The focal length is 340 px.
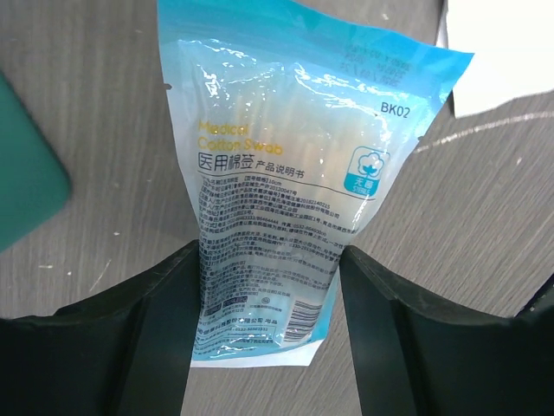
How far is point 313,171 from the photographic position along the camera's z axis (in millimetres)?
123

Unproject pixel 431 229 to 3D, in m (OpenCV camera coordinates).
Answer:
(0.099, 0.013, 0.216)

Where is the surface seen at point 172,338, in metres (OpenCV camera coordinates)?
(-0.031, 0.039, 0.102)

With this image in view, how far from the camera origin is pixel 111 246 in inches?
9.32

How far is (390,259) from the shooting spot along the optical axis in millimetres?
227

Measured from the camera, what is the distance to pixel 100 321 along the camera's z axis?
0.061m

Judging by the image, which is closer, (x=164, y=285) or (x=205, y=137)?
(x=164, y=285)

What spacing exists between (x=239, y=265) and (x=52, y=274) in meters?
0.193

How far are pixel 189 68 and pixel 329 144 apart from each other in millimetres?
53

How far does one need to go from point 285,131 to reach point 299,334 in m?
0.093

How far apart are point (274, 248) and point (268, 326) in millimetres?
40

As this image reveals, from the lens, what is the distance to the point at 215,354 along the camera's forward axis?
0.151 metres

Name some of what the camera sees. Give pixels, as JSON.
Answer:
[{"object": "blue-and-clear cotton swab packet", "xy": [286, 173]}]

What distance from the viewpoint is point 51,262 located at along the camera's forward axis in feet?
0.805

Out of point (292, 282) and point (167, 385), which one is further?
point (292, 282)

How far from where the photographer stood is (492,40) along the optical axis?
0.169m

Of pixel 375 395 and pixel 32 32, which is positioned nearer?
pixel 375 395

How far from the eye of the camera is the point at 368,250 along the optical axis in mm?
226
